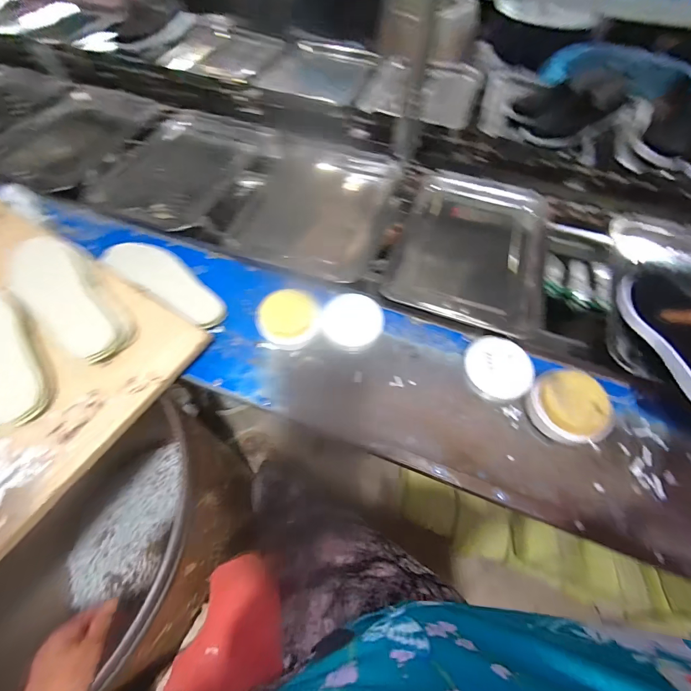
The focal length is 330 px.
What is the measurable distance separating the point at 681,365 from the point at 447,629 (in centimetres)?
46.2

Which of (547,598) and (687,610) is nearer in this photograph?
(687,610)

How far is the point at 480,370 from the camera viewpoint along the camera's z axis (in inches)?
20.86

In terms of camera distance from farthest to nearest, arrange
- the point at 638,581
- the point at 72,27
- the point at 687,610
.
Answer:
the point at 72,27
the point at 638,581
the point at 687,610

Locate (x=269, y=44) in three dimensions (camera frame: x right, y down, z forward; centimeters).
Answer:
(-24.6, -98.0, 107.9)

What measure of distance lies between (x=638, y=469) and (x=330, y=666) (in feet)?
1.601

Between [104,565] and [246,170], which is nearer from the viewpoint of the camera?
[246,170]

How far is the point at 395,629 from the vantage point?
25.4cm

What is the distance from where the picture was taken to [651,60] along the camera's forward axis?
1212mm

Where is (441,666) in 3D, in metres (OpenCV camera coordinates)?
(0.062, 0.208, 0.214)

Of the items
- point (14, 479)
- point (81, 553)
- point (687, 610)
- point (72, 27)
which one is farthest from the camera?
point (72, 27)

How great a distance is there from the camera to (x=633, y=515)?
44.7 centimetres

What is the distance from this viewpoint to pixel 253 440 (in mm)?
1011

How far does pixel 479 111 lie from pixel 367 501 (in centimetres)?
112.1

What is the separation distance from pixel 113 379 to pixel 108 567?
0.730 metres

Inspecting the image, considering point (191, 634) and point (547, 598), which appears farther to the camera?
point (547, 598)

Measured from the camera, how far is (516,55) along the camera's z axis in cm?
146.2

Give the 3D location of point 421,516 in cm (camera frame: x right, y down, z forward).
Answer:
(21.3, 48.2, 93.5)

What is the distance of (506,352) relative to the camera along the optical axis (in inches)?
20.85

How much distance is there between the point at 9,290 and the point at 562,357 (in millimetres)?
872

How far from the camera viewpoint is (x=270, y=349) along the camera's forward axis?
1.804 feet

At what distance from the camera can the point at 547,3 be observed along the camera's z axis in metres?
1.264

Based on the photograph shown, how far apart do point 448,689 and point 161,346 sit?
0.496 meters
